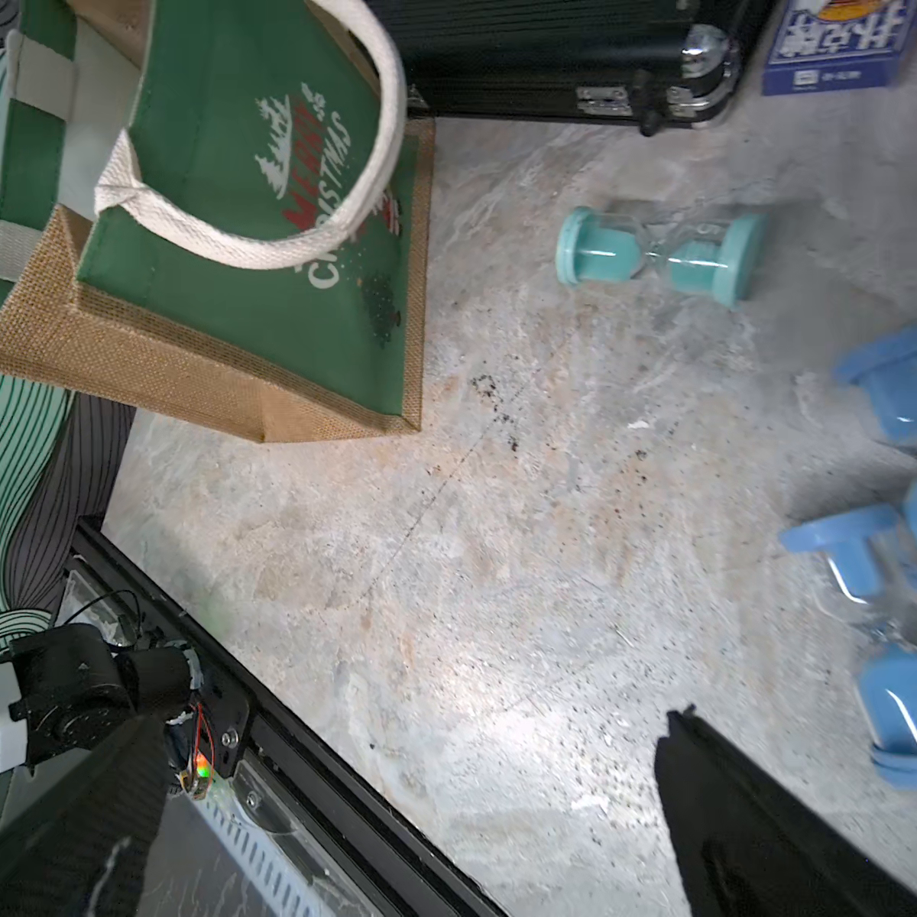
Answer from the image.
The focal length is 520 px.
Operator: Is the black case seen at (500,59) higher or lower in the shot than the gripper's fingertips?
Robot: The black case seen at (500,59) is higher in the shot.
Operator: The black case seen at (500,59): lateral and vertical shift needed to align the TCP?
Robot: Depth aside, aligning with the black case needs a move of 64 mm to the right and 153 mm up.
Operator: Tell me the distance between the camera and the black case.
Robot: The black case has a depth from the camera of 339 mm.
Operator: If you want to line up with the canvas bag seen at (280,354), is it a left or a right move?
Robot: The canvas bag lies to the gripper's left.
